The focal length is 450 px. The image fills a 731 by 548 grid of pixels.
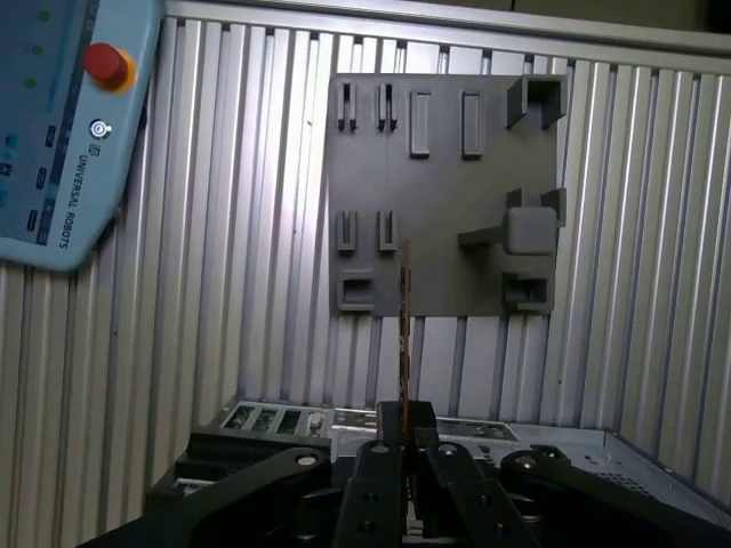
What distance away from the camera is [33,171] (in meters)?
0.375

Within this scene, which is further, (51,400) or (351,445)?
(51,400)

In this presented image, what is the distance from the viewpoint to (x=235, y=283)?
1.347 ft

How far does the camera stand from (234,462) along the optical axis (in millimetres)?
268

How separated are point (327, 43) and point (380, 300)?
0.237 metres

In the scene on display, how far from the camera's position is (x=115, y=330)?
0.415 meters

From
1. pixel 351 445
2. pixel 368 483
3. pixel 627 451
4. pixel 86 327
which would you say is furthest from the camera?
pixel 86 327

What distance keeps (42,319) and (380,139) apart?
34.8 centimetres

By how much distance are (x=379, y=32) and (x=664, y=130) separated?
0.918 ft

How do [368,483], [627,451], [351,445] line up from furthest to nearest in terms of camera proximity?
[627,451]
[351,445]
[368,483]

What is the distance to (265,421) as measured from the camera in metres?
0.364

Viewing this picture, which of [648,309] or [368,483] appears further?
[648,309]

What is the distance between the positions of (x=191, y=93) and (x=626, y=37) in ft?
1.314

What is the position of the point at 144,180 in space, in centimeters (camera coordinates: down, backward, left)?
(-8.9, -40.6, 20.1)

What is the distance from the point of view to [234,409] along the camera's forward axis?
38.6 cm

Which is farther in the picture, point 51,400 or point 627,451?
point 51,400

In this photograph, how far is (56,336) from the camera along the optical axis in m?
0.408

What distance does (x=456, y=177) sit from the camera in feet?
1.330

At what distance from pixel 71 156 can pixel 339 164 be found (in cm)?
22.3

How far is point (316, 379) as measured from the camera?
1.366ft

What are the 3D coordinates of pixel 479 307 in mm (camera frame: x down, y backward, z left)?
(26, -413, -103)

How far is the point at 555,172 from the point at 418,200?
5.06 inches

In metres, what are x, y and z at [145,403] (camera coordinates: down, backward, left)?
(0.115, -0.412, 0.203)
